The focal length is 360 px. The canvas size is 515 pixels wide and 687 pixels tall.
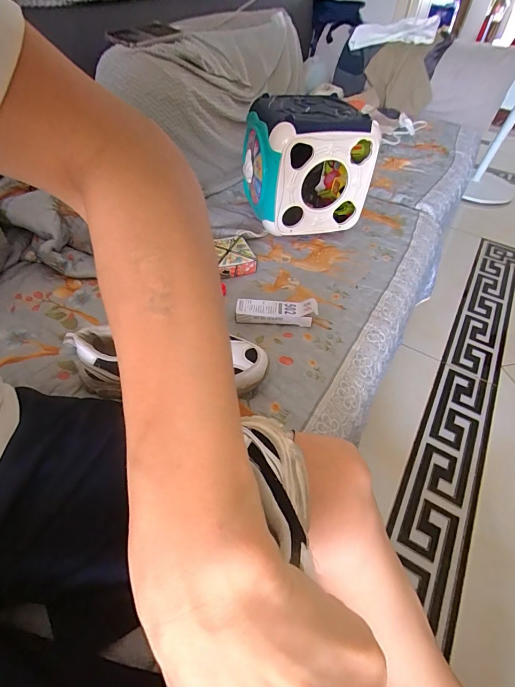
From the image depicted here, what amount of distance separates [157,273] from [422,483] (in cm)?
78.6

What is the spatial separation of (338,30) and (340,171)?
2.488 feet

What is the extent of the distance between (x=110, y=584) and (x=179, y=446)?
261 mm

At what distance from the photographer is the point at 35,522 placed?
31.0 cm

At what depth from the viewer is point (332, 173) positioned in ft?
2.563

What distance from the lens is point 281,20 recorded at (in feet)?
3.125

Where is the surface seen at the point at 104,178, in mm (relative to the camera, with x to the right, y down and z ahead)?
(-74, -80, 172)

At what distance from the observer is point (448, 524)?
705 mm

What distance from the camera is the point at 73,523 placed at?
0.313 m

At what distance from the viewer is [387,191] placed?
0.875 m

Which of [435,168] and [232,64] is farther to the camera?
[435,168]

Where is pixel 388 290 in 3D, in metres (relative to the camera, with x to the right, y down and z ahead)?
(0.225, -0.091, 0.614)

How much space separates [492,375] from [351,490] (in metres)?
0.830

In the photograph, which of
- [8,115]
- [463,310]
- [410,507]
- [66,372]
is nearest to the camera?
[8,115]

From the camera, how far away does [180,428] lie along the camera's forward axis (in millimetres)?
139

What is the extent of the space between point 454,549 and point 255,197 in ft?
2.559

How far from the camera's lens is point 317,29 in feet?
3.795

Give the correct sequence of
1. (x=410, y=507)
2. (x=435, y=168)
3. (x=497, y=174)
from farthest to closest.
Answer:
(x=497, y=174)
(x=435, y=168)
(x=410, y=507)

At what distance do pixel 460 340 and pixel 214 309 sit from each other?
102.7 cm

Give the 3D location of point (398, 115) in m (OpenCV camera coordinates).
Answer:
(0.454, -0.732, 1.146)

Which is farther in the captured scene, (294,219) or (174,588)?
(294,219)

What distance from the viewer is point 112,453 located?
33.2 cm

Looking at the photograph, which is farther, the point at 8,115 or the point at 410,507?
the point at 410,507
